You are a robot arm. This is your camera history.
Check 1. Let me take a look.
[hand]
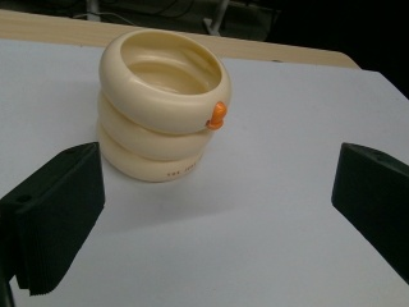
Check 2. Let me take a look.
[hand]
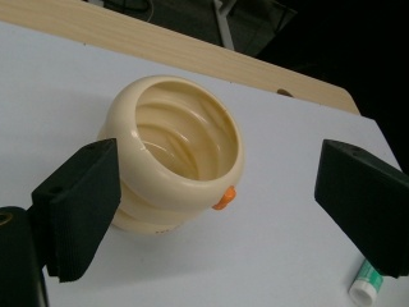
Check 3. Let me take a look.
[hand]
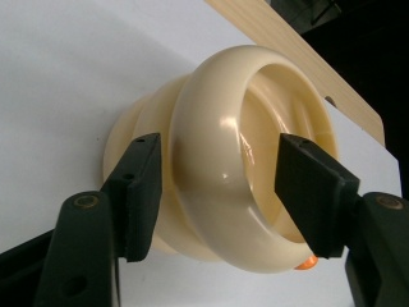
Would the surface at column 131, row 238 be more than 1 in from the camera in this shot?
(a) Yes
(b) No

a

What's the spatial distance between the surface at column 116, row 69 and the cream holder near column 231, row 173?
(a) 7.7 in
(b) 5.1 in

b

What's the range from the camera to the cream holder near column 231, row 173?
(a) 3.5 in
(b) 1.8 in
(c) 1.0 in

a

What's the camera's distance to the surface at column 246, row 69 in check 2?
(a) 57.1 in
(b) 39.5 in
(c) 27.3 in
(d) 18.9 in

d

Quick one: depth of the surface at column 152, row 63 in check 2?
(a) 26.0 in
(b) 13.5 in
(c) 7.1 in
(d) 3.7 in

b

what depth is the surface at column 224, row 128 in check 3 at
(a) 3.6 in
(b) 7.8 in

a

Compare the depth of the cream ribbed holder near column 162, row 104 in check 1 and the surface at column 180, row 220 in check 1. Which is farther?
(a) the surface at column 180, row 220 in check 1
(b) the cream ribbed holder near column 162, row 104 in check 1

a

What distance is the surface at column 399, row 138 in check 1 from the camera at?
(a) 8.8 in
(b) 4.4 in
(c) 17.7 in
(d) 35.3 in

c

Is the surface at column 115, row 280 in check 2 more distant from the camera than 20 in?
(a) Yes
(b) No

b

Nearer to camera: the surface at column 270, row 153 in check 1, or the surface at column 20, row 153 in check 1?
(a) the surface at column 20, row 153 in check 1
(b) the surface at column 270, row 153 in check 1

a

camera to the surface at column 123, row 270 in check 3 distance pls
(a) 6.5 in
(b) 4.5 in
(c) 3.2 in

a

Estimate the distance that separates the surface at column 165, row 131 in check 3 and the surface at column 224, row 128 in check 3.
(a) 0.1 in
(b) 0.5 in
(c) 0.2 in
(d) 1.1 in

d

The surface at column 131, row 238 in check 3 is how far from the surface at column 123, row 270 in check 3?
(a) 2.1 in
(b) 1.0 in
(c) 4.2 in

c

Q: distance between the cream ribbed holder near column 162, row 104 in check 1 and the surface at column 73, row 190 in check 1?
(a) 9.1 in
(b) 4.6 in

b

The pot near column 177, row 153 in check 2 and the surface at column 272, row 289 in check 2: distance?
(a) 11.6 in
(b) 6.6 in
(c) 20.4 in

b

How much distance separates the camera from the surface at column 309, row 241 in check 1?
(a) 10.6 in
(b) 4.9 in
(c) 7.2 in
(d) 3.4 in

a

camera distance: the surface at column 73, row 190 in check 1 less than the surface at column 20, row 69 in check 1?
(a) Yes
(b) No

a

